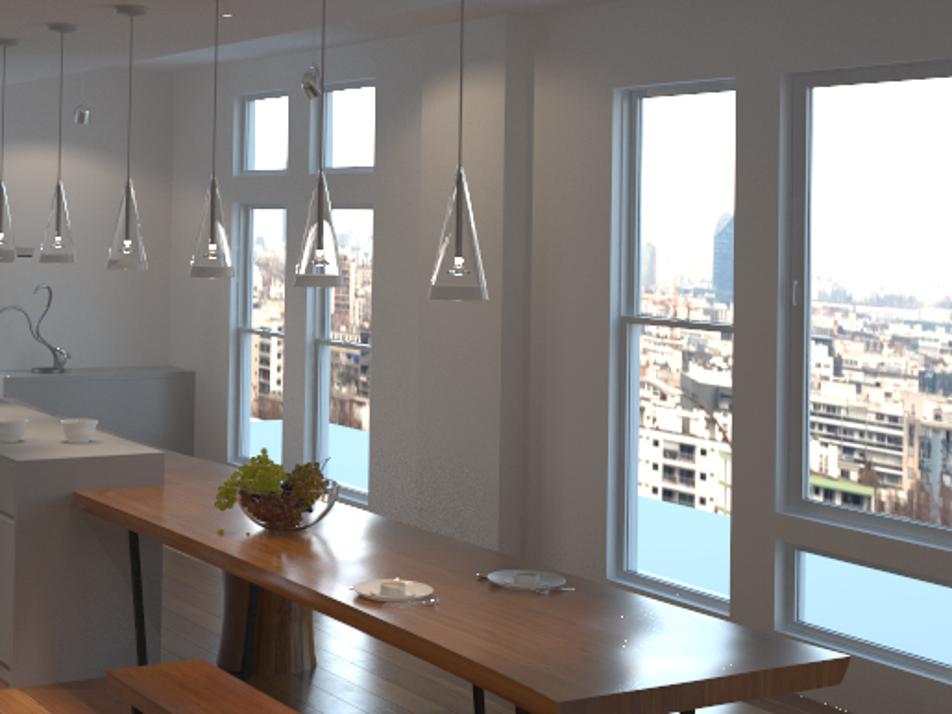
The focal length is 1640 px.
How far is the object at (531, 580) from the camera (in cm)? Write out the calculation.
Edges: (486, 575), (566, 584)
Real size ~ 22.8 cm
Size in pixels = sqrt((566 - 486)**2 + (584 - 575)**2) = 81 px
Distance from the camera = focal length * real size / size in pixels = 1640 * 22.8 / 81 = 461.6 cm
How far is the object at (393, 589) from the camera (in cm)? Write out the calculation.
Edges: (354, 590), (433, 590)
Real size ~ 21.7 cm
Size in pixels = 433 - 354 = 79 px
Distance from the camera = focal length * real size / size in pixels = 1640 * 21.7 / 79 = 450.5 cm
